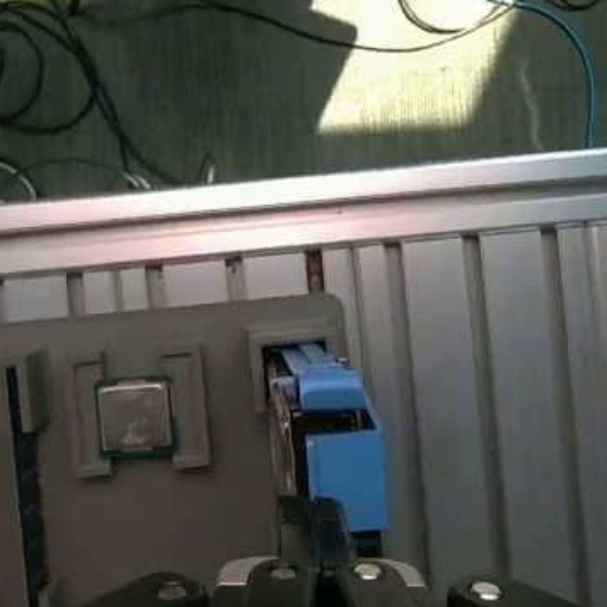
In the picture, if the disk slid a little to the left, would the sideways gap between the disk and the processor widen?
no

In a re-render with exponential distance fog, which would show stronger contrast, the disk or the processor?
the disk

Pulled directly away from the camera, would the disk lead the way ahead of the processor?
no

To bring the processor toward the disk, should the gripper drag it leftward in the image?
no

